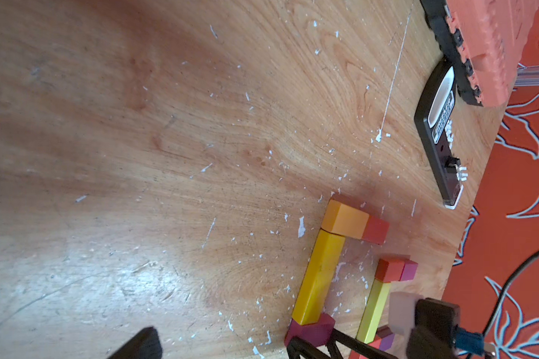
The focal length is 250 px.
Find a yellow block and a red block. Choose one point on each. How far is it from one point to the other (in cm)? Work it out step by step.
Yellow block: at (329, 243), depth ≈ 25.5 cm
Red block: at (314, 333), depth ≈ 27.0 cm
Offset across the image ≈ 9.3 cm
Depth offset = 27.0 - 25.5 = 1.5 cm
Total distance = √(offset across the image² + depth offset²) = √(9.3² + 1.5²) = 9.4 cm
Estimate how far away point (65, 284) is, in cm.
12.9
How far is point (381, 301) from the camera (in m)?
0.373
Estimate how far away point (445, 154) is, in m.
0.404
